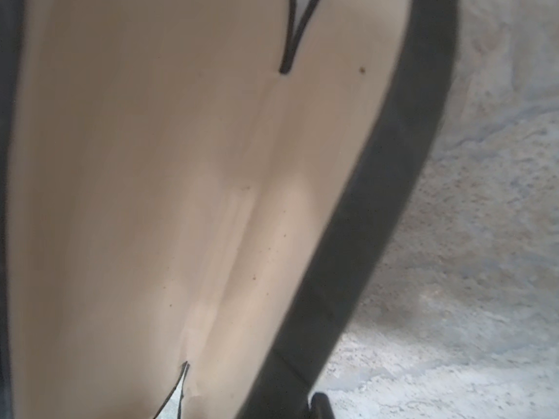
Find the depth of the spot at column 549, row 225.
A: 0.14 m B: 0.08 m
B
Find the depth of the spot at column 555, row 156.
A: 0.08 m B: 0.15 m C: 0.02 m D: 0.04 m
A
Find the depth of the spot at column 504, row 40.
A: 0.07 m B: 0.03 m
A
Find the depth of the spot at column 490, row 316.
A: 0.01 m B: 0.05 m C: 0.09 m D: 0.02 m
C
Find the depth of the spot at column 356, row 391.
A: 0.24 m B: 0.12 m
B
